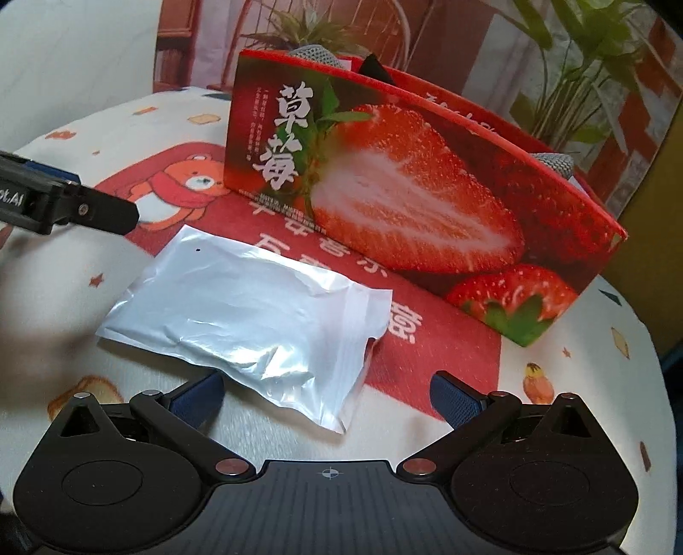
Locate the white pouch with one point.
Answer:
(252, 312)

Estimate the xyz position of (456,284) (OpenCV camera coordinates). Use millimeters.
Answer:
(95, -11, 228)

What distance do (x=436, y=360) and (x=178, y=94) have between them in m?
0.613

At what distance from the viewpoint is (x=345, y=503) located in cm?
4.9

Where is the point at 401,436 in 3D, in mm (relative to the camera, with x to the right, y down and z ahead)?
(39, 75, 162)

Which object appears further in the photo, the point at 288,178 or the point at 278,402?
the point at 288,178

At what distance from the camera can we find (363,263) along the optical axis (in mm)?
250

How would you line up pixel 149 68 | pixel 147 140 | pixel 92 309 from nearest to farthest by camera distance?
pixel 92 309 → pixel 147 140 → pixel 149 68

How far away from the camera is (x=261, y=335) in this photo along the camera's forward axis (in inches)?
5.53

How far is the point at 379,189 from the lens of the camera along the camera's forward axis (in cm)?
21.1

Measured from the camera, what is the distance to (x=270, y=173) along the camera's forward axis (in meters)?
0.243

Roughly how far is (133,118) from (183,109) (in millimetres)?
86

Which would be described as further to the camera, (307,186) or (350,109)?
(307,186)

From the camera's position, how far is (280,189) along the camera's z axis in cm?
24.9

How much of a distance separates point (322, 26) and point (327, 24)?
0.011 m

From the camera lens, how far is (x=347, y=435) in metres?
0.154

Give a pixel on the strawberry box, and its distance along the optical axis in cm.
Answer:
(406, 192), 20.3 cm

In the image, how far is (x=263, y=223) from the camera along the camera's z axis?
0.252m

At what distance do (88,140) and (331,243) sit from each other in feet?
1.195
